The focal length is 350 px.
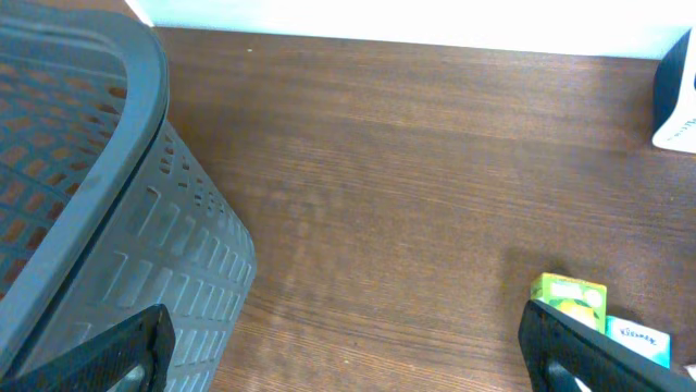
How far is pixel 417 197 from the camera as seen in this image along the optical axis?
42.9 cm

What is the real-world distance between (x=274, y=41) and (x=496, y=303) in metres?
0.499

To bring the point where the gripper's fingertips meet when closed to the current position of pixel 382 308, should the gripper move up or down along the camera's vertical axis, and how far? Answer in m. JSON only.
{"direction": "down", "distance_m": 0.087}

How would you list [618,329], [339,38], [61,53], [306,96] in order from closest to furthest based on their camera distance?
[61,53] → [618,329] → [306,96] → [339,38]

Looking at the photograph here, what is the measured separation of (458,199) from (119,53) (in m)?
0.356

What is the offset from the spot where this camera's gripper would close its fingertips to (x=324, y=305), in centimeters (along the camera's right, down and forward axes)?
(-2.6, 8.6, 29.6)

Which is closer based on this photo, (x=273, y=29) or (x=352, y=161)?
(x=352, y=161)

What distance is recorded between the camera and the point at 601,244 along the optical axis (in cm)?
38.0

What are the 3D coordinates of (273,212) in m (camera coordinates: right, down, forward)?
(-0.095, 0.020, 0.445)

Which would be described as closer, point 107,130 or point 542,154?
point 107,130

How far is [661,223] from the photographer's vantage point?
1.246ft

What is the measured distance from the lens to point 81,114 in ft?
0.934

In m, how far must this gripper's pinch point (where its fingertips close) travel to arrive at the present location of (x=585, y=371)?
0.055

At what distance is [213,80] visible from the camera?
55.5 centimetres

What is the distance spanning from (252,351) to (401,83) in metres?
0.394

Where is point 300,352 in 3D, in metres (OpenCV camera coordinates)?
(-0.051, 0.165, 0.374)

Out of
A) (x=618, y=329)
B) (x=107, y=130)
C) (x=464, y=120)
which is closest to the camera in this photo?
(x=107, y=130)

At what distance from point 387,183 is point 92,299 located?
332 millimetres

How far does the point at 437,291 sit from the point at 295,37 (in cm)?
44.5

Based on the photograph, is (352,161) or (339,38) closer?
(352,161)

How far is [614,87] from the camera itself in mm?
455

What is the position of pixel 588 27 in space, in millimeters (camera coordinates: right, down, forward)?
(310, -218, 451)

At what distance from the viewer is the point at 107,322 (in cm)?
17.8

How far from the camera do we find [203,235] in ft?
0.844

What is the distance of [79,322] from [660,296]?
0.479 meters

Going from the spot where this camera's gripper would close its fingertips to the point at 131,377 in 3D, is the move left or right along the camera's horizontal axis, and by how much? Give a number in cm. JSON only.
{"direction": "left", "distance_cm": 5.1}

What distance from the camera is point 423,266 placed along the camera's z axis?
0.395m
